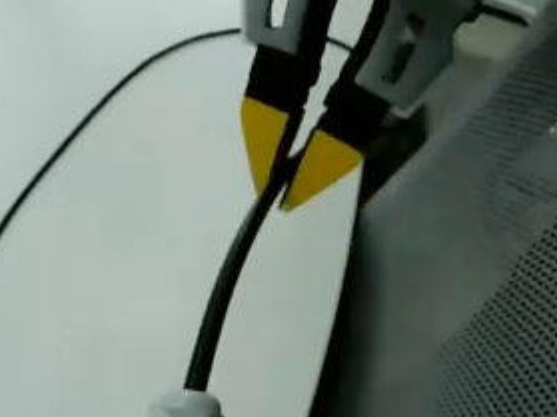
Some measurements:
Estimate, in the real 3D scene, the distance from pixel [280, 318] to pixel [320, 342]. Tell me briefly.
In the real scene, pixel [280, 318] and pixel [320, 342] are separated by 3.2 cm, point to point.
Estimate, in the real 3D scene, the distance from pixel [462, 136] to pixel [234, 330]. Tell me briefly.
In the real scene, pixel [462, 136] and pixel [234, 330] are separated by 19.3 cm, point to point.
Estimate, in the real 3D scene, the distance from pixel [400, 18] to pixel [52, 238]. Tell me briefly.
In the real scene, pixel [400, 18] and pixel [52, 238] are separated by 31.7 cm, point to point.
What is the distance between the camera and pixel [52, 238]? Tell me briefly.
From where the picture was taken, pixel [52, 238] is about 32.5 cm away.
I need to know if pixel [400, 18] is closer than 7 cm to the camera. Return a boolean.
false
